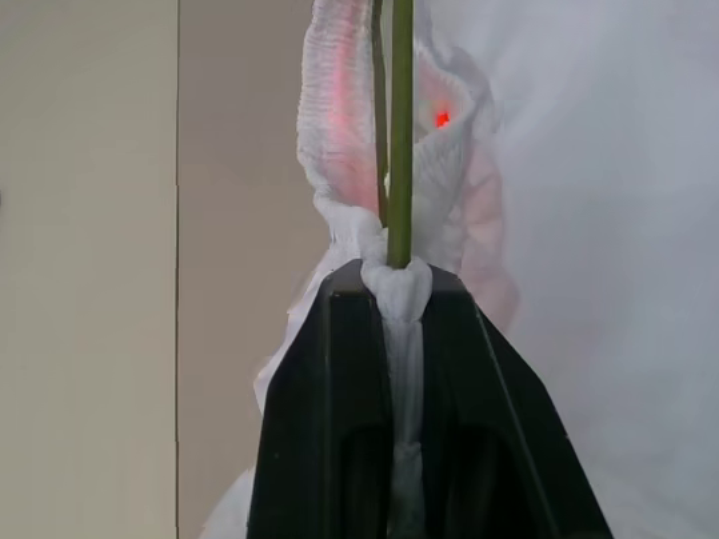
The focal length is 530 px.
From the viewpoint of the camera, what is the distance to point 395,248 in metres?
0.078

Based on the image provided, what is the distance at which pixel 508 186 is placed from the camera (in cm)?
24.2

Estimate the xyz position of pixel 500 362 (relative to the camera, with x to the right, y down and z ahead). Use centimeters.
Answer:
(1.8, 1.2, 6.7)

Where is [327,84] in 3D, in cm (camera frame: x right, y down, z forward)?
(-0.8, -4.4, 12.4)

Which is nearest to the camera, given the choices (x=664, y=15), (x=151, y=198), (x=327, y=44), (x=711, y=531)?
(x=327, y=44)

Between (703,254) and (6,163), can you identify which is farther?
(6,163)

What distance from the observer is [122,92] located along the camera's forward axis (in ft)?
1.385

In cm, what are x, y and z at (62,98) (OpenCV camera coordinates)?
(-27.1, -15.7, 45.8)

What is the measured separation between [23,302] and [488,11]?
0.368 meters

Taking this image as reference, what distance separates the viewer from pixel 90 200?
0.383 meters

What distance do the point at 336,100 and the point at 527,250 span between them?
0.132m

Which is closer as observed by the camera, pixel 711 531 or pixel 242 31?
pixel 711 531

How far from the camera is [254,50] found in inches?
14.75

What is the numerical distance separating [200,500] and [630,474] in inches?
7.34

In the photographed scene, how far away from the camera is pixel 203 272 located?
0.311 metres

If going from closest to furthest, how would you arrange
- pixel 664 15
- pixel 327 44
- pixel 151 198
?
pixel 327 44
pixel 664 15
pixel 151 198

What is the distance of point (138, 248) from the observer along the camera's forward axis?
0.342m

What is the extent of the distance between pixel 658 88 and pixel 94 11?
0.506 m

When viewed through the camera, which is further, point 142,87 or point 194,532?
point 142,87

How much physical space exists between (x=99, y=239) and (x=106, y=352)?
90 millimetres

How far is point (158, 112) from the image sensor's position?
0.392 meters

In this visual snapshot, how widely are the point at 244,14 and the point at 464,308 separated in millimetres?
399

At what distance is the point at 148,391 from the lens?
29.2 centimetres
